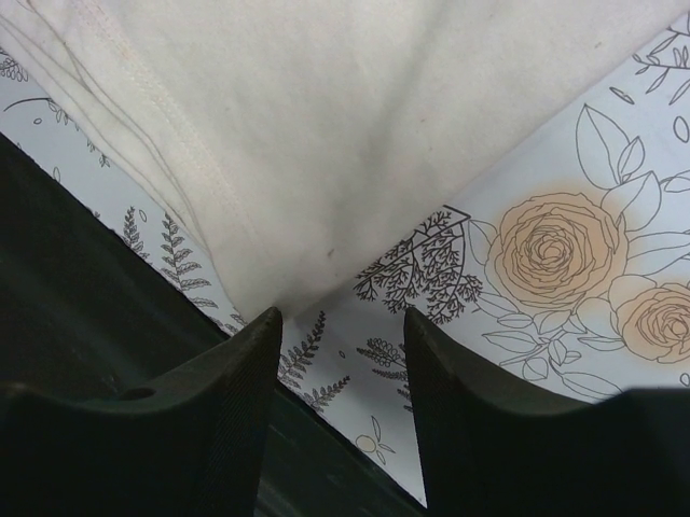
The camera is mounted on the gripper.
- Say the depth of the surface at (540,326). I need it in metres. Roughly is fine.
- 0.14 metres
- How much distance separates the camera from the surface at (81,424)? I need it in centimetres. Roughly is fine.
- 4 centimetres
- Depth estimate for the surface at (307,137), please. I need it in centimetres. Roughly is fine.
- 14 centimetres
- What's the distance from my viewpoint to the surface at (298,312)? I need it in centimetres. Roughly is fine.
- 16 centimetres
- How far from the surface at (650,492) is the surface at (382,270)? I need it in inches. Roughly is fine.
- 5 inches
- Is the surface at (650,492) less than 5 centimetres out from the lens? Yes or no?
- Yes
